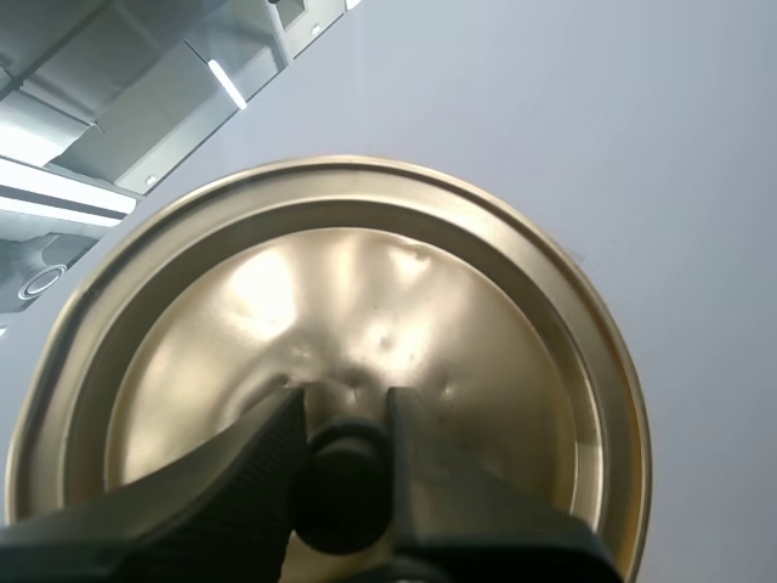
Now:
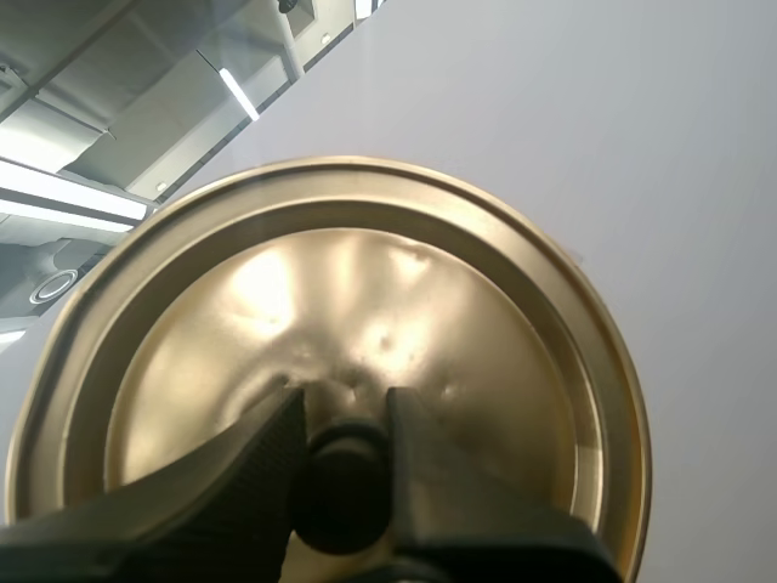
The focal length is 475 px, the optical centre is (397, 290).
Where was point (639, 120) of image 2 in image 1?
[628, 113]
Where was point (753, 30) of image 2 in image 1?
[740, 23]
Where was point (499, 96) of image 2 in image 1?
[489, 89]
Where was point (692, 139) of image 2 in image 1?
[680, 132]
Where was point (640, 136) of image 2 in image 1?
[629, 129]
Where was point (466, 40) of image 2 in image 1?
[456, 33]
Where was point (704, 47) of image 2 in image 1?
[693, 40]
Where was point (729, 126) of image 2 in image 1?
[716, 119]
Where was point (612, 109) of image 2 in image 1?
[601, 102]
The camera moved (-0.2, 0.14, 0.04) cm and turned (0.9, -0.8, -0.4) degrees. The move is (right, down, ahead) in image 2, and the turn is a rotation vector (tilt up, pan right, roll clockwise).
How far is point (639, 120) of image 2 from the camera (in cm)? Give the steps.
Same point in image 1: (628, 113)
Lens distortion: small
Corrected for the turn = (628, 113) rotated by (-0.9, 0.8, 0.4) degrees = (636, 122)
Shift in x = 636 − 639 = -3 px, too small to triangulate
Estimated depth ≈ 37.4 cm
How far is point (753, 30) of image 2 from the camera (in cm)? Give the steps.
Same point in image 1: (740, 23)
Lens distortion: small
Corrected for the turn = (740, 23) rotated by (-0.9, 0.8, 0.4) degrees = (749, 32)
Shift in x = 749 − 753 = -4 px, too small to triangulate
Estimated depth ≈ 38.5 cm
